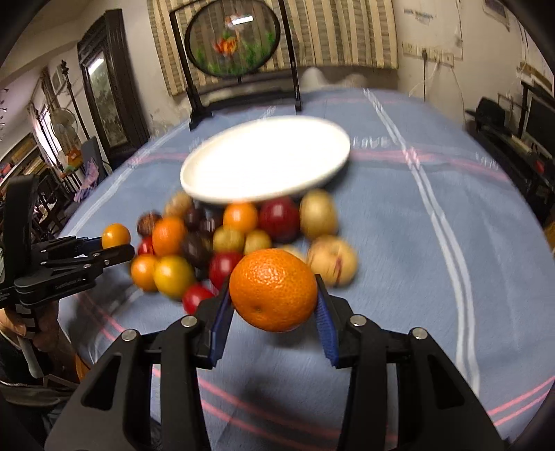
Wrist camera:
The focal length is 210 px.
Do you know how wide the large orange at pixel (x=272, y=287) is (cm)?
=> Approximately 4.3 cm.
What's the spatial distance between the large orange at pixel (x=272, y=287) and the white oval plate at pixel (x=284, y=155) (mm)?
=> About 272 mm apart.
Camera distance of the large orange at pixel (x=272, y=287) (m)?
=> Estimated at 0.090 m.
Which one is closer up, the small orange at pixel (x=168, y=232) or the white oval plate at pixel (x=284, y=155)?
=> Looks like the small orange.
